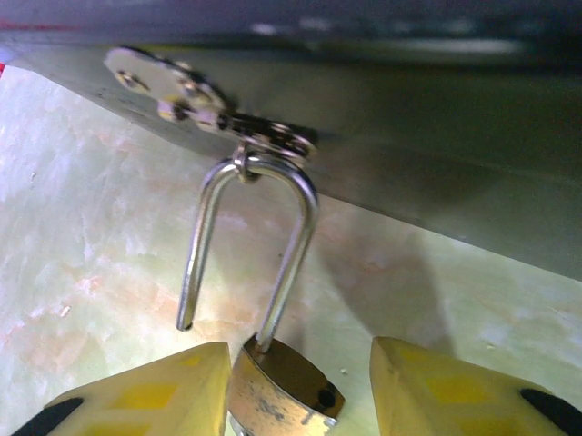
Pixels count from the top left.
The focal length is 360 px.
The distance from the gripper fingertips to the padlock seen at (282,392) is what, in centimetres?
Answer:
1 cm
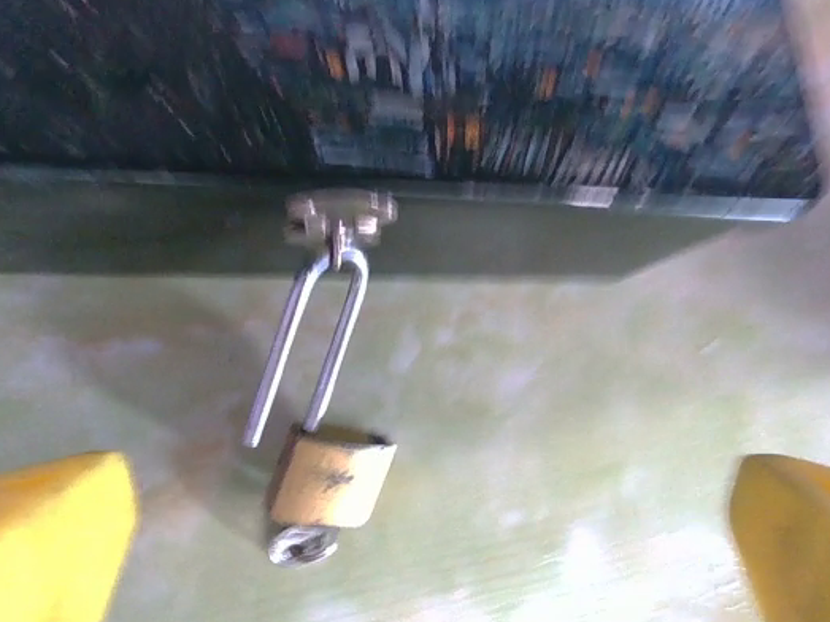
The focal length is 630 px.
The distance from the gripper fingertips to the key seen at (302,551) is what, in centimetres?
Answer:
11 cm
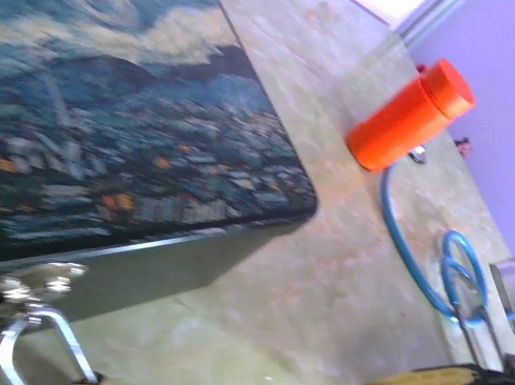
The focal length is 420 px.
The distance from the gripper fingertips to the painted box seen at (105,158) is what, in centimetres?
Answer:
8 cm
